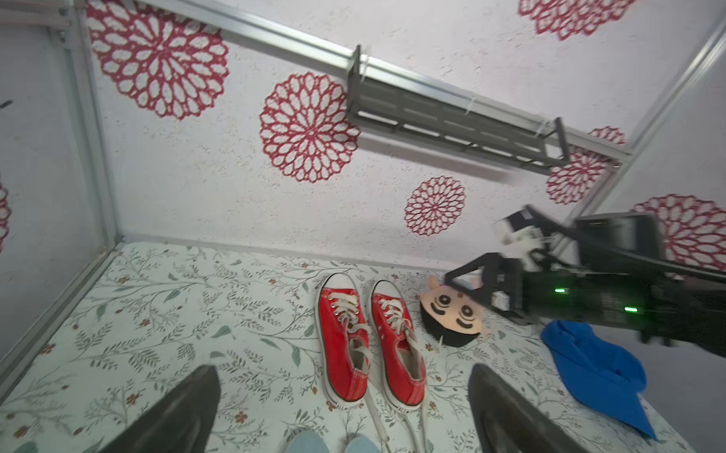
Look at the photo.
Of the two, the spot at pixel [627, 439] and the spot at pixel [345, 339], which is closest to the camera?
The spot at pixel [345, 339]
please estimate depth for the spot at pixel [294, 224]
Roughly 63.0cm
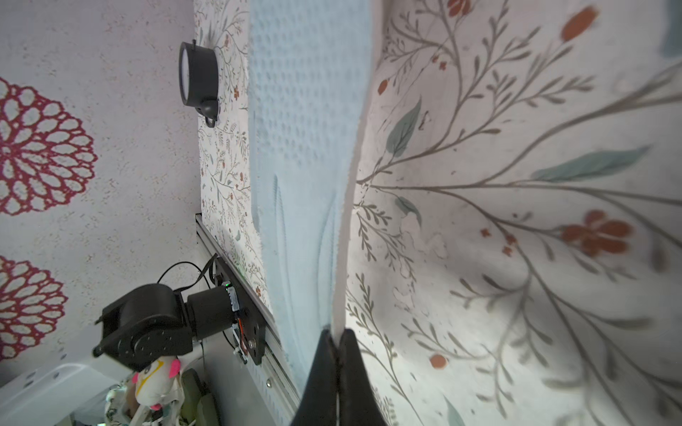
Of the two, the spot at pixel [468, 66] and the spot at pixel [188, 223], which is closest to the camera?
The spot at pixel [468, 66]
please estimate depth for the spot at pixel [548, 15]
Roughly 8.6cm
